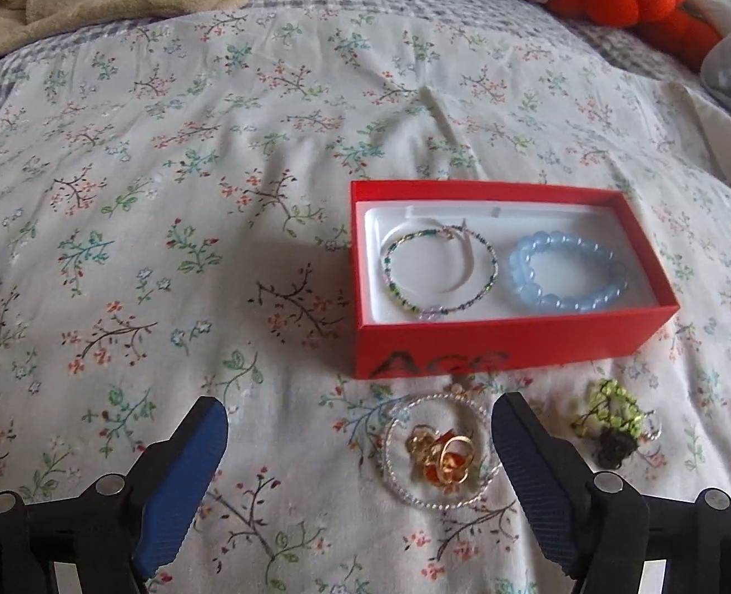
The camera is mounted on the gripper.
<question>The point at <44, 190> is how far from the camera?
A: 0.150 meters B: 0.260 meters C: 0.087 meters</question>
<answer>B</answer>
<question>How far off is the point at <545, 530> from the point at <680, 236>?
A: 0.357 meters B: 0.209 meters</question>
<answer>A</answer>
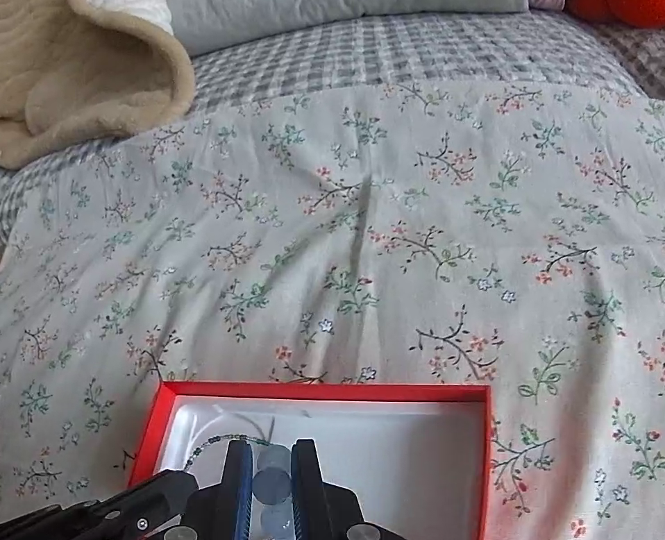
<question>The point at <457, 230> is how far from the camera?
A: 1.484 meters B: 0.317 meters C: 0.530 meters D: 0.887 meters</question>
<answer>B</answer>
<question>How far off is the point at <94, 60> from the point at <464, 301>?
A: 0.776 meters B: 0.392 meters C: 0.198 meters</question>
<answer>A</answer>
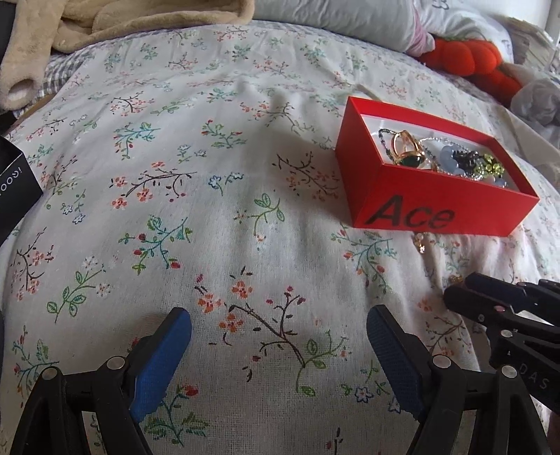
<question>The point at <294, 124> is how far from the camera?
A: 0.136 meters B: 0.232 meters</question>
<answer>B</answer>
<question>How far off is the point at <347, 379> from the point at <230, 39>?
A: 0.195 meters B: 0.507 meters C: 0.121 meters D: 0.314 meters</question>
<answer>B</answer>
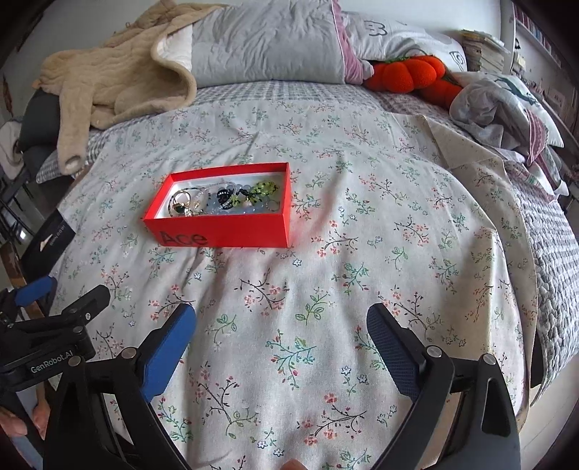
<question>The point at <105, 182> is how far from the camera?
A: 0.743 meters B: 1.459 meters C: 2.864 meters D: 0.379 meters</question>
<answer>D</answer>
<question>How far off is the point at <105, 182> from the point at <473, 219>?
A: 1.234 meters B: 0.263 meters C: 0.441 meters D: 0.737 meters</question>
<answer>D</answer>
